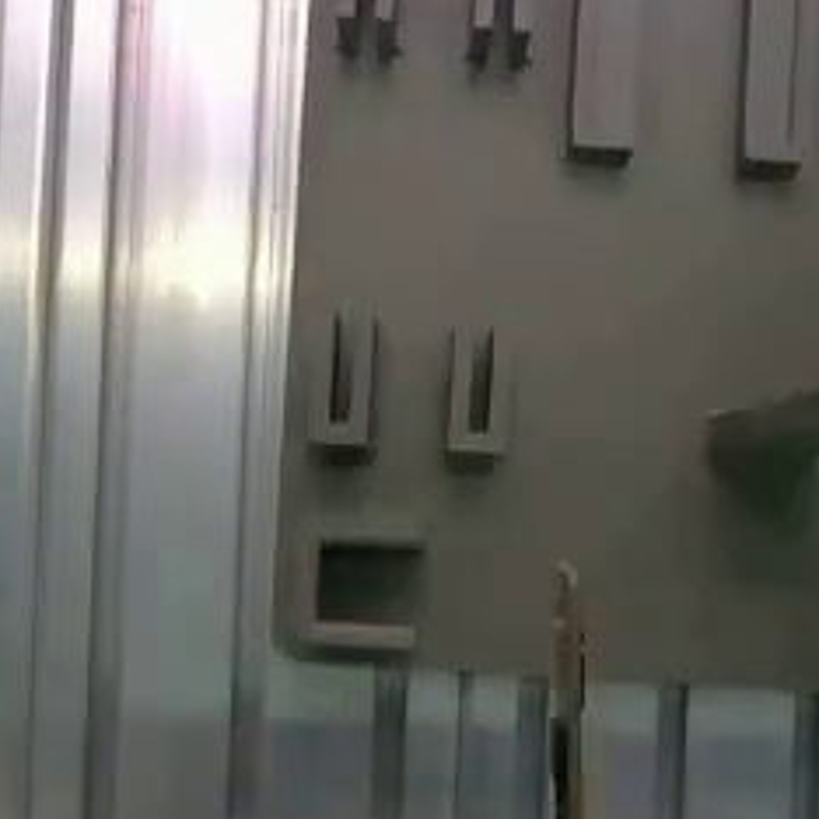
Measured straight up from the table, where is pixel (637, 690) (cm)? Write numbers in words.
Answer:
zero centimetres
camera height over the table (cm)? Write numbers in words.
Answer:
thirty-nine centimetres
